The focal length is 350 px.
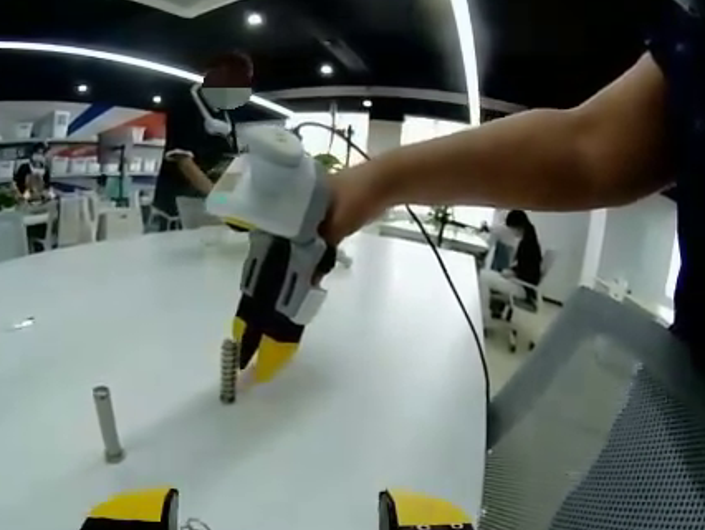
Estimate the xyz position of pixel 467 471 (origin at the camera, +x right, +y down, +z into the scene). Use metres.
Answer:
(0.099, 0.155, 0.233)

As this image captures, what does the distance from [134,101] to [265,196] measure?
5.726m

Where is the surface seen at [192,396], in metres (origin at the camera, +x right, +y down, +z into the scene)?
(-0.141, 0.115, 0.272)

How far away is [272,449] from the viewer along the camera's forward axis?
227 mm

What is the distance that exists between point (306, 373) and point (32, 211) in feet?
10.199

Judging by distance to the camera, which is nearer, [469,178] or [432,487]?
[432,487]

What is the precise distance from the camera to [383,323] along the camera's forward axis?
54.7cm

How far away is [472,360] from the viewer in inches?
18.00

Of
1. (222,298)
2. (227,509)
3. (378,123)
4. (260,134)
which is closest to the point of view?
(227,509)

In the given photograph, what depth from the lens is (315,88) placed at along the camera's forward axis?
5.064 m

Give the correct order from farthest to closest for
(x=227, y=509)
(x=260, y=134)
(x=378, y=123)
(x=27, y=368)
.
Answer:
(x=378, y=123)
(x=27, y=368)
(x=260, y=134)
(x=227, y=509)

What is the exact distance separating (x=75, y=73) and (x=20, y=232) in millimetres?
4763

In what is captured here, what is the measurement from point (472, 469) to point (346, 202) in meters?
0.234

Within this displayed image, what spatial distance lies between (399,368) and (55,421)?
0.362 metres

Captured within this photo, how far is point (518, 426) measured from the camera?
0.967 feet

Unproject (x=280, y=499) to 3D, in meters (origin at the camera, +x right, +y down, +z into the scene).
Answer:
(-0.041, 0.146, 0.181)

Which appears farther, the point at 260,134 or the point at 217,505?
the point at 260,134

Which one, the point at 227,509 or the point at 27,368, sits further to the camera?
the point at 27,368

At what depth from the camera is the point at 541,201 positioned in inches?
10.72

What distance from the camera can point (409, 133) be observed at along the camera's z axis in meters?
5.193

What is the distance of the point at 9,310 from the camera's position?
14.17 inches

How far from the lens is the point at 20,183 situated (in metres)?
2.567

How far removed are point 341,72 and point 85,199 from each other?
3805 millimetres
